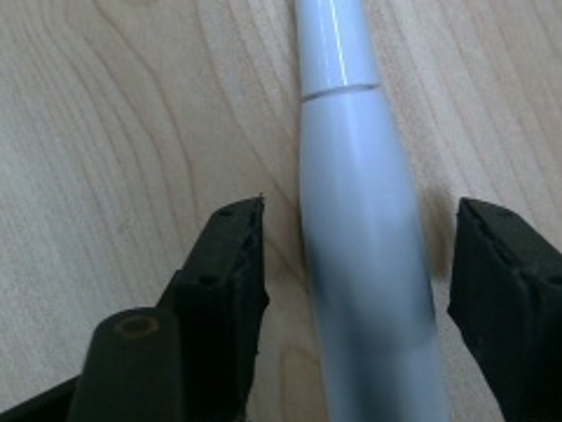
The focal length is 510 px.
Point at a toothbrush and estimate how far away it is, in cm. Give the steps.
Location: (364, 247)
Opposite edges: (303, 215), (414, 199)
Size in the image = √((414 − 303)² + (215 − 199)²) = 112 px
Actual size ≈ 1.9 cm
Depth = focal length × actual size / size in the image = 510 × 1.9 / 112 = 8.7 cm
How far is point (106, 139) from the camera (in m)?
0.111
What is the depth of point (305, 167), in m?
0.088
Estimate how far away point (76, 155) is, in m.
0.111
